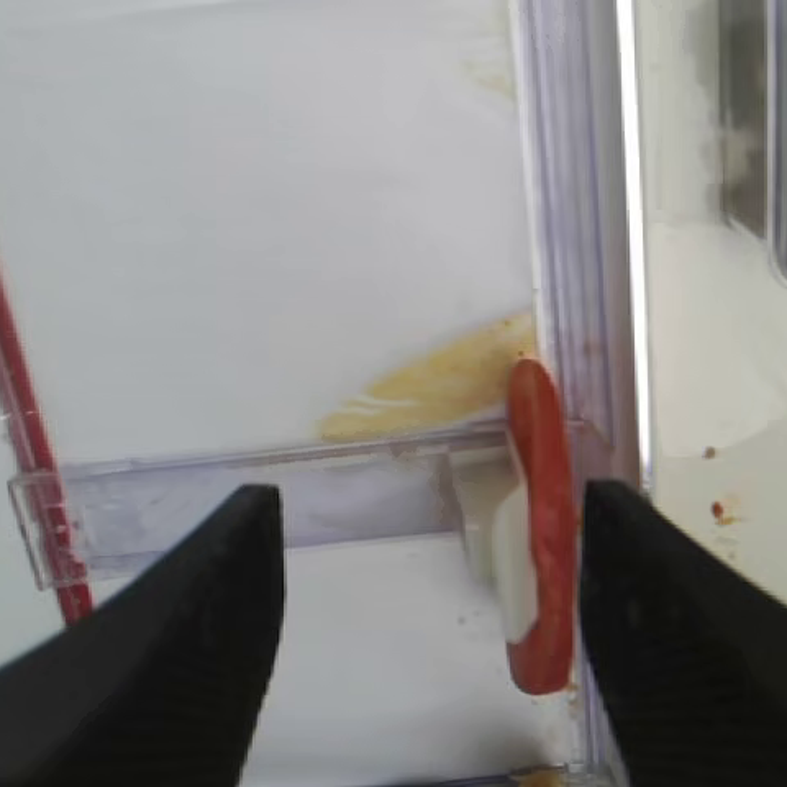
What is the current distance between the fingertips and the upright red tomato slice at column 541, row 543? Tell me briefly.
Answer: 0.093 metres from the fingertips.
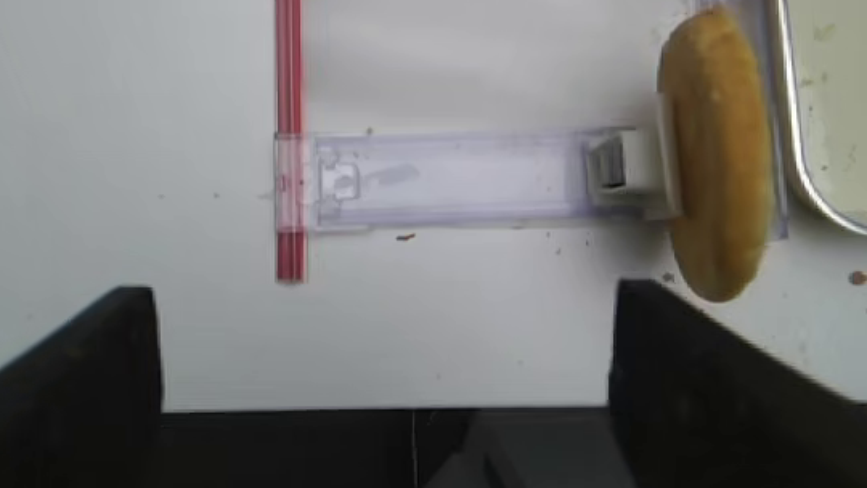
What is the current distance between the fingertips and the tray at column 829, row 50? Tell me briefly.
Answer: 0.265 metres from the fingertips.
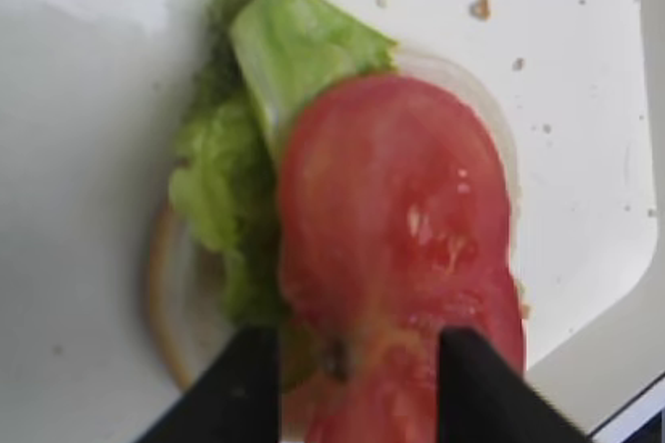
What is the current distance between the fingertips and the tomato slice at column 393, row 260? Tell me briefly.
Answer: 0.021 metres from the fingertips.
